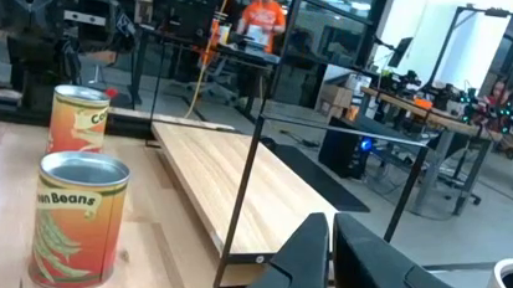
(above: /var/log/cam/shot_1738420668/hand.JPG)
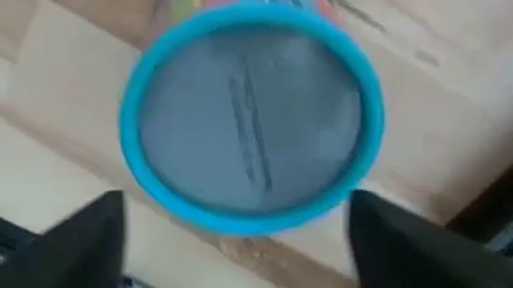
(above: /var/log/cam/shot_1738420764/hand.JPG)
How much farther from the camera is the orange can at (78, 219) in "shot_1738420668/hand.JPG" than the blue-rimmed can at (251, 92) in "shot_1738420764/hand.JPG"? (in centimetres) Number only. 17.9
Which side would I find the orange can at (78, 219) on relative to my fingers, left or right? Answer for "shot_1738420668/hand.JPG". left
